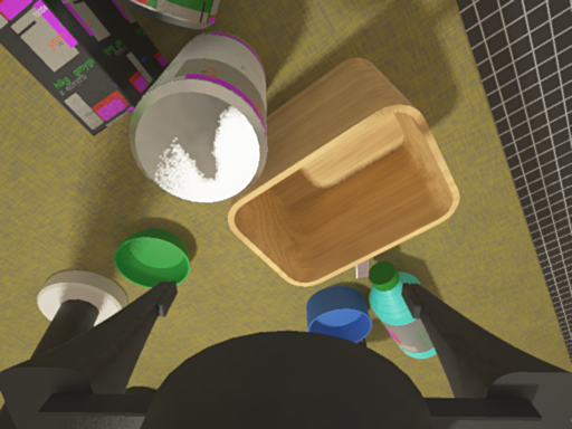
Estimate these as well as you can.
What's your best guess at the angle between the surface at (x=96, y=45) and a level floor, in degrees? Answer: 90
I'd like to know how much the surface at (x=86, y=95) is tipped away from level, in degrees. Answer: 0
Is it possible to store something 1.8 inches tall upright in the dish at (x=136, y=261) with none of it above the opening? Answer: No
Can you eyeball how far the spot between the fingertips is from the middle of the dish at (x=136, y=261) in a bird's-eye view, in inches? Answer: 7.5
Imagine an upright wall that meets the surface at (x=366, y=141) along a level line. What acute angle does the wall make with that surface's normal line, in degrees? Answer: 0
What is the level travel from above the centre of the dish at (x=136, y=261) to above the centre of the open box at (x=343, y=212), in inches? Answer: 8.1
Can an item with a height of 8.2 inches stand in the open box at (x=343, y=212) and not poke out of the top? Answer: No
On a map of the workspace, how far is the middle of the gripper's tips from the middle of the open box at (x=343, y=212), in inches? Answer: 1.8
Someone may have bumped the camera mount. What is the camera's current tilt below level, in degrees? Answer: 52
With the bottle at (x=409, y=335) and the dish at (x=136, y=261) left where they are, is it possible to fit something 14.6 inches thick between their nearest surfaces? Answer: No
